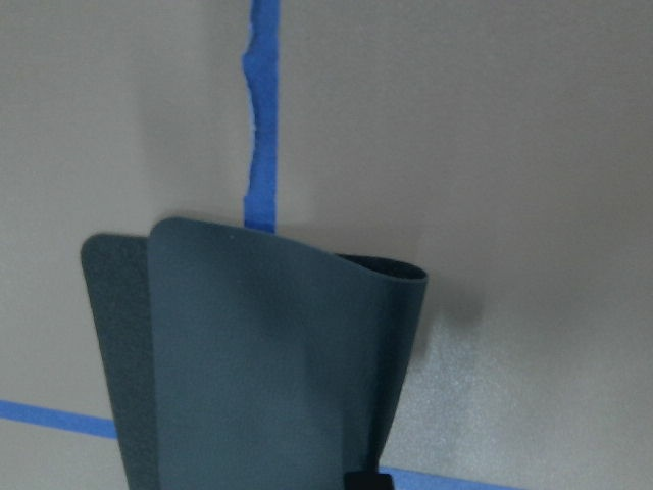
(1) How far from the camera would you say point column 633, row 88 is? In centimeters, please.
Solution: 11.6 centimeters
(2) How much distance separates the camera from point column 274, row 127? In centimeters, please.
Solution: 13.4 centimeters
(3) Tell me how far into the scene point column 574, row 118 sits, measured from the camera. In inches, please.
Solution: 4.8 inches
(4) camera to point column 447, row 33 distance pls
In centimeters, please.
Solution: 11.8 centimeters
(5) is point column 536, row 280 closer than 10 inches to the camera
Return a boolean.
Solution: true
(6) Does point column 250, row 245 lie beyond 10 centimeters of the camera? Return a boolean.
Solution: true
